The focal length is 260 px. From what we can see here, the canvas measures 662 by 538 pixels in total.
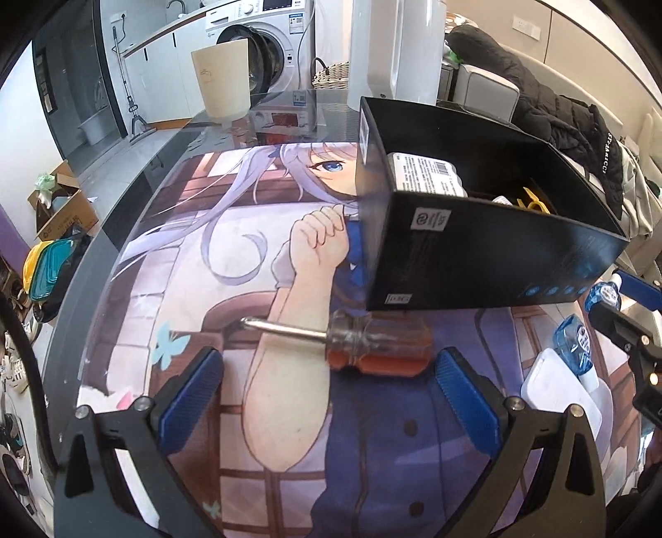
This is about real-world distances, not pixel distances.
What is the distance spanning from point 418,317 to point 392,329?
1.24 inches

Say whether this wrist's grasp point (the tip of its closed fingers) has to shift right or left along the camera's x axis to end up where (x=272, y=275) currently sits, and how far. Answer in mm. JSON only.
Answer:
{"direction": "left", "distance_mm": 33}

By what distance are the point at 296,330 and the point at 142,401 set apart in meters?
0.077

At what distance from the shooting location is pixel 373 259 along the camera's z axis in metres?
0.108

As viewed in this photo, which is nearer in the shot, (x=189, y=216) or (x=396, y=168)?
(x=396, y=168)

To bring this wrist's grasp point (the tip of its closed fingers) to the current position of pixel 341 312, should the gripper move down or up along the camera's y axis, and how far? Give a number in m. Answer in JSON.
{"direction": "up", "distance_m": 0.018}

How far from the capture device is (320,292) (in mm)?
137

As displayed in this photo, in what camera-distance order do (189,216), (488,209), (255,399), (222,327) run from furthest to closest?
(189,216)
(222,327)
(255,399)
(488,209)

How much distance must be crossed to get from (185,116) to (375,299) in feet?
6.676

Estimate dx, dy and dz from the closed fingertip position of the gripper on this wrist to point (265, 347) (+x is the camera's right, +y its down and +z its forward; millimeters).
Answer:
(-31, 0, -12)

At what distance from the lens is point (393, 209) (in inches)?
2.97

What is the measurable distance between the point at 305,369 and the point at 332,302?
0.126ft

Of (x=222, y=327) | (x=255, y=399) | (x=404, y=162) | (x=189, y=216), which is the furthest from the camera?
(x=189, y=216)

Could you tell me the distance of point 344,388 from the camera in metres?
0.107

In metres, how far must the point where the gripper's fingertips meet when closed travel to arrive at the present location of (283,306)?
0.030

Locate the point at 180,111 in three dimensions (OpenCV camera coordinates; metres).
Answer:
(-1.106, -1.211, 1.346)

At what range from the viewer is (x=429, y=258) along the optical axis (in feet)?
0.308

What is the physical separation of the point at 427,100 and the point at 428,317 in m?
0.333

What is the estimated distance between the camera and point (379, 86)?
0.781ft

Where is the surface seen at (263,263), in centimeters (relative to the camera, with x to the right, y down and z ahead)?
(-4.0, -0.7, 14.8)

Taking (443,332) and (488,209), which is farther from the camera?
(443,332)

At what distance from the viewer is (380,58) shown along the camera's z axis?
20.3cm

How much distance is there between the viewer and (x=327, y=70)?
30.11 inches

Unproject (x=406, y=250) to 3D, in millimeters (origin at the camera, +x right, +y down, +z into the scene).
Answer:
(28, -9, 91)

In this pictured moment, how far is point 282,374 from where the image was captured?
0.363 feet

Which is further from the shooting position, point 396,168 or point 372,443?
point 396,168

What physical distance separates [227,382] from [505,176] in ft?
0.838
